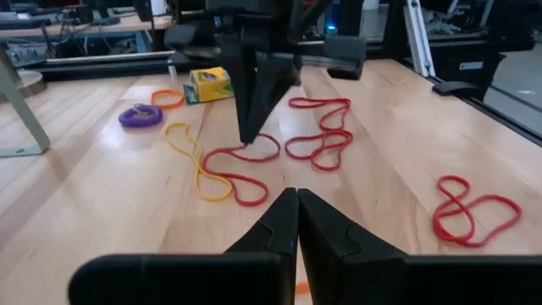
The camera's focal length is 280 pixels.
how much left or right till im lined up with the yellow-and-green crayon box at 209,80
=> left 0.101 m
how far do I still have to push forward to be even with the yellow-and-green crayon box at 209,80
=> 0.300 m
